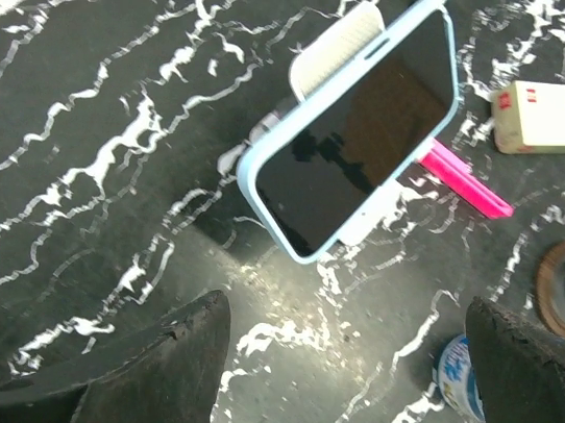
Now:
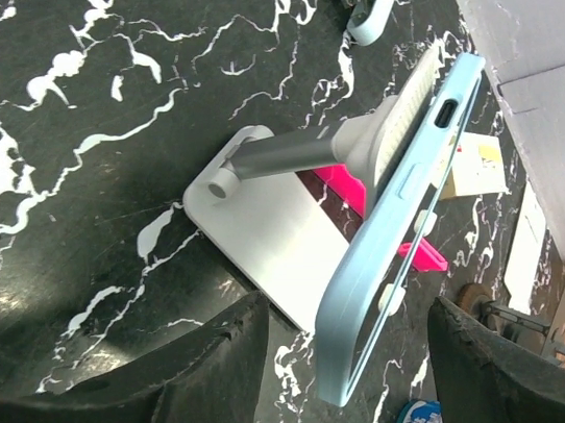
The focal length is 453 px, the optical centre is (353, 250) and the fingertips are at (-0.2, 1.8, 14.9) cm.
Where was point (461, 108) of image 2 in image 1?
[392, 46]
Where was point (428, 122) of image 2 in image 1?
[358, 56]
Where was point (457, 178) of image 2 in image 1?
[525, 128]
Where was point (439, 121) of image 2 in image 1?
[369, 55]
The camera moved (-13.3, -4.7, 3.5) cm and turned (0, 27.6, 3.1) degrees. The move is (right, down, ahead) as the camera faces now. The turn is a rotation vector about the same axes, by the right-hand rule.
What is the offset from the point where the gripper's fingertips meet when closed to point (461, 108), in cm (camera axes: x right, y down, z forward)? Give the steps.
In image 1: (392, 46)
Lens distortion: small
Corrected for the turn = (392, 46) rotated by (0, -27.6, -3.1) degrees = (151, 33)
Shift in x = 151 - 461 = -310 px
Pixels from centre = 151 - 353 = -202 px
Depth = (focal length * move right - pixels from centre * move ahead) / shift = (453 * (-13.3) - (-202) * 3.5) / (-310) = (-6024.9 - (-707)) / (-310) = -5317.9 / (-310) = 17.2 cm
Right of the camera = (x - centre x) * depth / focal length = (461 - 353) * 17.2 / 453 = 4.1 cm
Down from the camera = (y - centre y) * depth / focal length = (108 - 250) * 17.2 / 453 = -5.4 cm
From the fingertips = (right, down, depth) - fingertips = (4.1, -5.4, 17.2) - (-0.2, 1.8, 14.9) = (4.3, -7.2, 2.3) cm
Would the fingertips close on that exact spot? no
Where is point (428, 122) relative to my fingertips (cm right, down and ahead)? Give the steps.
In image 1: (358, 56)
Lens distortion: small
Corrected for the turn = (358, 56) rotated by (0, -27.6, -3.1) degrees = (110, 38)
Shift in x = 110 - 428 = -318 px
Pixels from centre = 110 - 353 = -243 px
Depth = (focal length * move right - pixels from centre * move ahead) / shift = (453 * (-13.3) - (-243) * 3.5) / (-318) = (-6024.9 - (-850.5)) / (-318) = -5174.4 / (-318) = 16.3 cm
Right of the camera = (x - centre x) * depth / focal length = (428 - 353) * 16.3 / 453 = 2.7 cm
Down from the camera = (y - centre y) * depth / focal length = (122 - 250) * 16.3 / 453 = -4.6 cm
From the fingertips = (right, down, depth) - fingertips = (2.7, -4.6, 16.3) - (-0.2, 1.8, 14.9) = (2.9, -6.4, 1.4) cm
Would the fingertips close on that exact spot? no
